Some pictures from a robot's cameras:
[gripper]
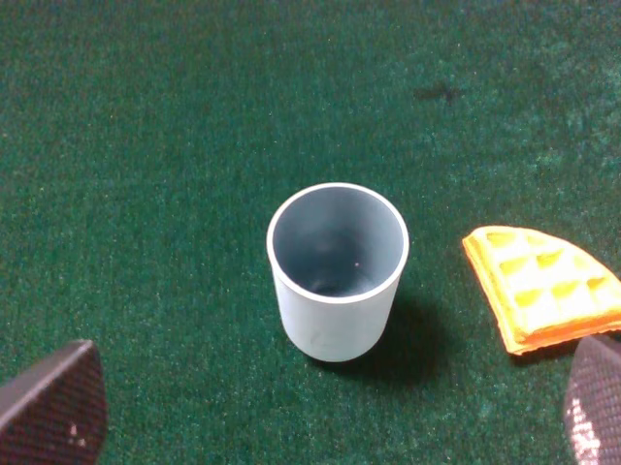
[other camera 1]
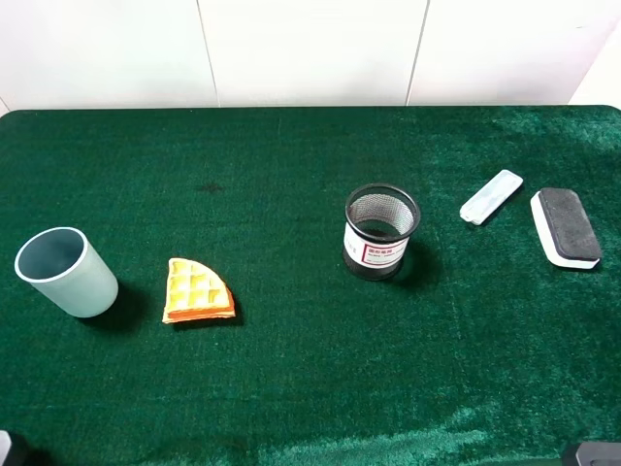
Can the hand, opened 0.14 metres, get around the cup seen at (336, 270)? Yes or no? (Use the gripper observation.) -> yes
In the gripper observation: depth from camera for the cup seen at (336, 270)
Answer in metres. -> 0.38
